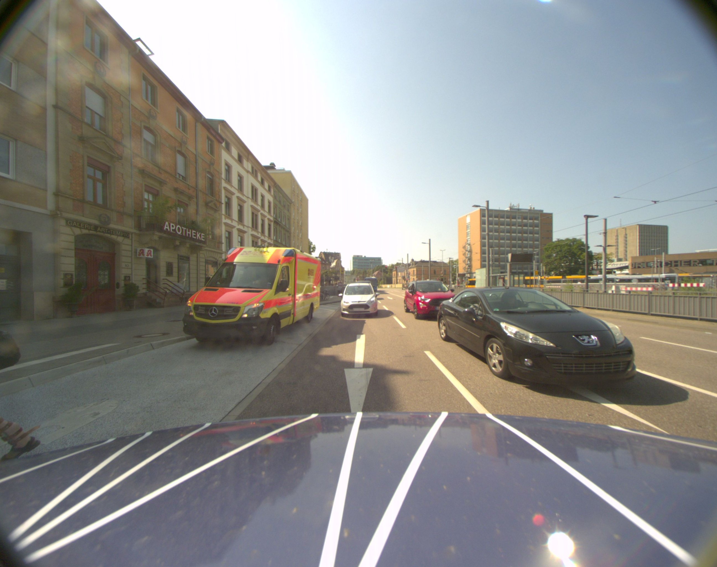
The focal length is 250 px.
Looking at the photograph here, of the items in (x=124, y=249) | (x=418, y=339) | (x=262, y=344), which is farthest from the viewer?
(x=124, y=249)

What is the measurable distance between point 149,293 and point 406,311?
15172 millimetres

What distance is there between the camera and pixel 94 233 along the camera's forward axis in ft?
40.2

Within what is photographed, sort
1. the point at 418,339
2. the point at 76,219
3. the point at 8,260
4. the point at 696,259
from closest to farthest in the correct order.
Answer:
the point at 418,339, the point at 8,260, the point at 76,219, the point at 696,259

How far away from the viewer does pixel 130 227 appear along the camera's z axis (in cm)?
1424

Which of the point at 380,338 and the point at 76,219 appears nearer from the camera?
the point at 380,338

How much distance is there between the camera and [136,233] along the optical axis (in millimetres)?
14596

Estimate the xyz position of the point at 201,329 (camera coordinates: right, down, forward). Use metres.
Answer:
(-3.43, 0.93, 5.46)

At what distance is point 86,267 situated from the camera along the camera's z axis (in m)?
12.4

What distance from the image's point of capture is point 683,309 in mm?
8615

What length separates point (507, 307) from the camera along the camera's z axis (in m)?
5.18

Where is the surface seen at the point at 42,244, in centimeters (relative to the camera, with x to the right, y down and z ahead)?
(-1327, -176, 1051)

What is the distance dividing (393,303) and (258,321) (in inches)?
607

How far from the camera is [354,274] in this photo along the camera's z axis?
7194cm

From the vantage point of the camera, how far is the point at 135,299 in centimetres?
1406

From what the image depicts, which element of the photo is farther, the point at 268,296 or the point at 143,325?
the point at 143,325

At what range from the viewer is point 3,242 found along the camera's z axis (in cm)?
979

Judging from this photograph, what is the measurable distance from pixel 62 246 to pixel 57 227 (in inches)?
30.8

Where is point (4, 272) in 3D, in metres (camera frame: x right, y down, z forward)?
(-13.81, -0.54, 9.79)

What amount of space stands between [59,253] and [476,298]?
16.6 m

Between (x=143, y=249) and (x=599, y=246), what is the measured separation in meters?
35.2

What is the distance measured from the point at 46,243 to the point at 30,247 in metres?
0.55

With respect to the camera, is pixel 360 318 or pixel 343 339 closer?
pixel 343 339
